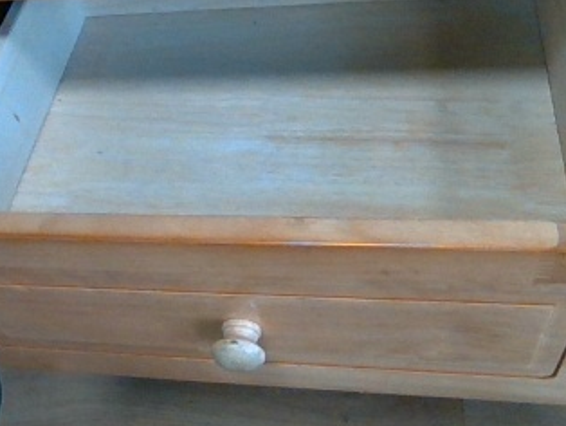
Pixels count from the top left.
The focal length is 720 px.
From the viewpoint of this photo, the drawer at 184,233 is 280 millimeters away.
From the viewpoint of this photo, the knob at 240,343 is 320 millimeters away.
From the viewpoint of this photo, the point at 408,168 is 428 millimeters away.
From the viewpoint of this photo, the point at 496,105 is 449 millimeters away.
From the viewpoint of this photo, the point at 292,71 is 487 millimeters away.
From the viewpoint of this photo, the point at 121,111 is 484 millimeters away.
